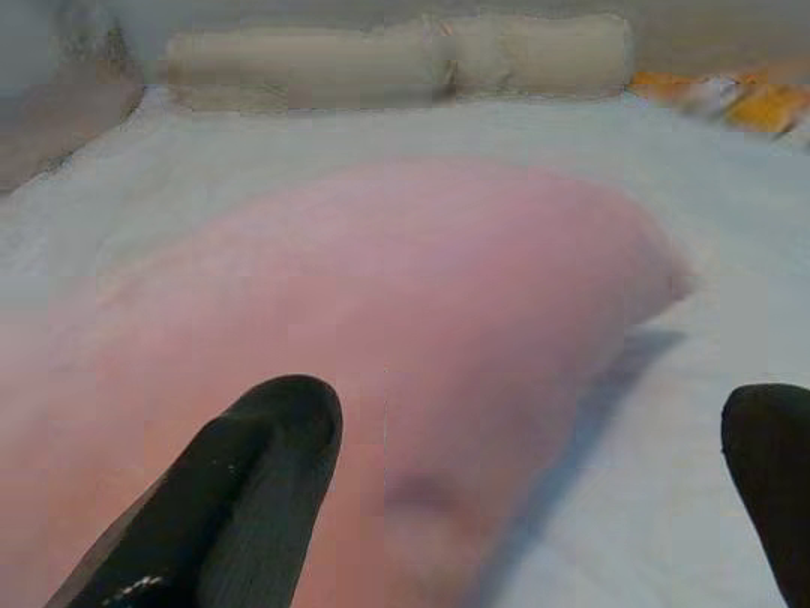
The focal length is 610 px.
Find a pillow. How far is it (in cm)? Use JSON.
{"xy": [245, 69], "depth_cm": 100.7}
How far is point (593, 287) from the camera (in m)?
0.311
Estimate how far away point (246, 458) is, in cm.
7.1
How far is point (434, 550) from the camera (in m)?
0.208
